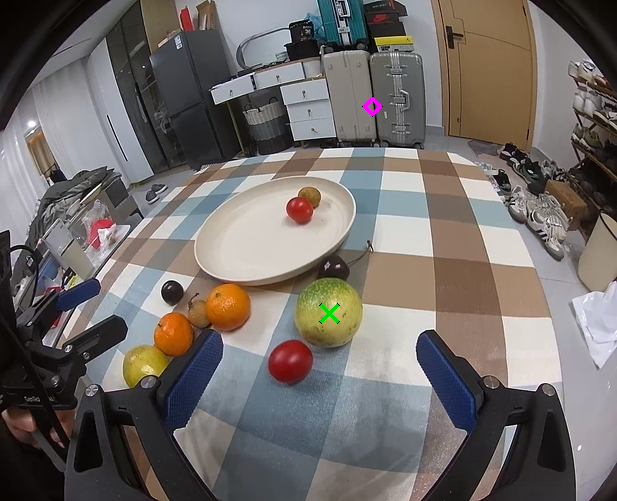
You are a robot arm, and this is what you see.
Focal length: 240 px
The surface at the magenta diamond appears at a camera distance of 147 cm.
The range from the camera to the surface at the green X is 16 cm.
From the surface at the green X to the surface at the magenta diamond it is 186 cm.
